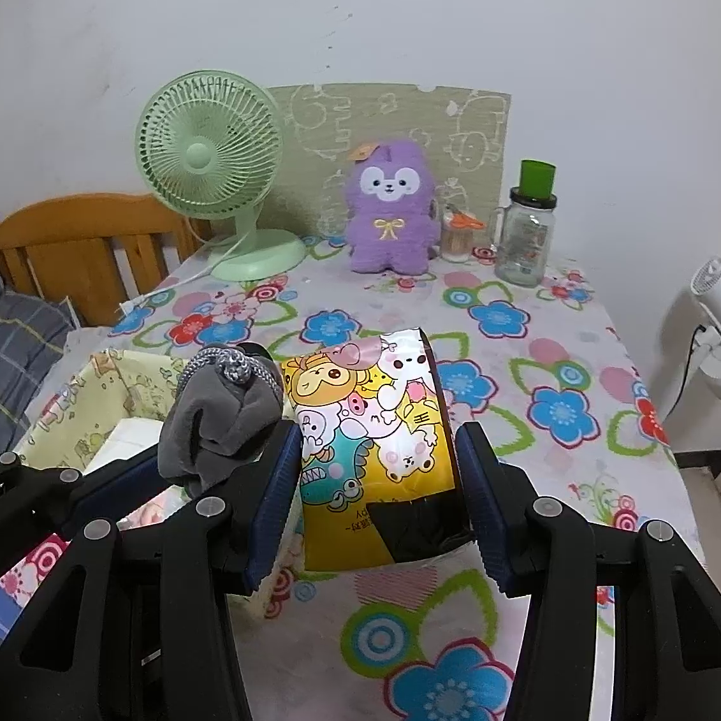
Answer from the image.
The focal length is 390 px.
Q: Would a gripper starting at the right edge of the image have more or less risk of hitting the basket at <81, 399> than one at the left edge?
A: Less.
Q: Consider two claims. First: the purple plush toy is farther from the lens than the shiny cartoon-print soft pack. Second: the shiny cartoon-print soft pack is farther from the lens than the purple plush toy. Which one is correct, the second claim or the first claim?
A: The first claim.
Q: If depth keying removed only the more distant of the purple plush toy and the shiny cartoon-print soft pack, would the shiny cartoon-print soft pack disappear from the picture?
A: No.
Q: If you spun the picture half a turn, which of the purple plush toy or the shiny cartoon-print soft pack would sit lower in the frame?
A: The purple plush toy.
